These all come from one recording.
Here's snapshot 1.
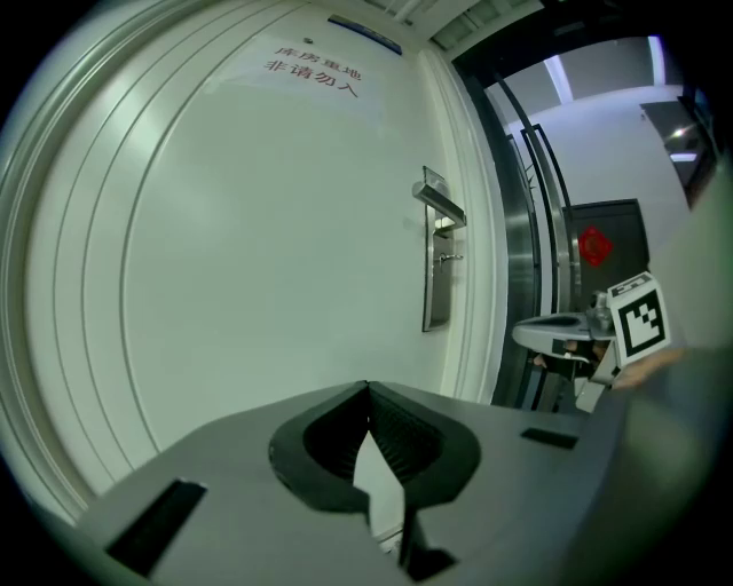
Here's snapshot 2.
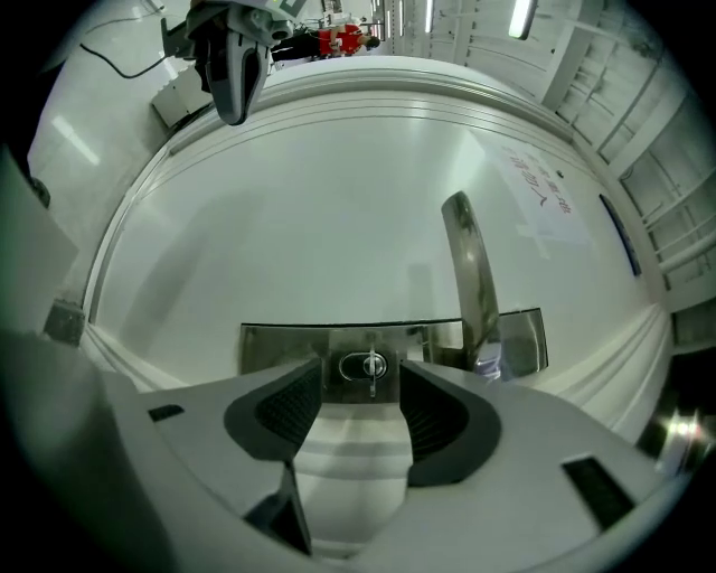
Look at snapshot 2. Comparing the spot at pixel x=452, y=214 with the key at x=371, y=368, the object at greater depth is the key at x=371, y=368.
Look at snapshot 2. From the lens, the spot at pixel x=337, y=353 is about 0.141 meters away.
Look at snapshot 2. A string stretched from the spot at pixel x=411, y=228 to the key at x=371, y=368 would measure 0.153 meters.
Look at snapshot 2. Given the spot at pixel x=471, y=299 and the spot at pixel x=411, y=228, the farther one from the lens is the spot at pixel x=411, y=228.
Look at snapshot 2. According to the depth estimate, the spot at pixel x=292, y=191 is 0.220 meters from the camera.
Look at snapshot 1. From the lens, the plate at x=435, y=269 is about 0.304 meters away.
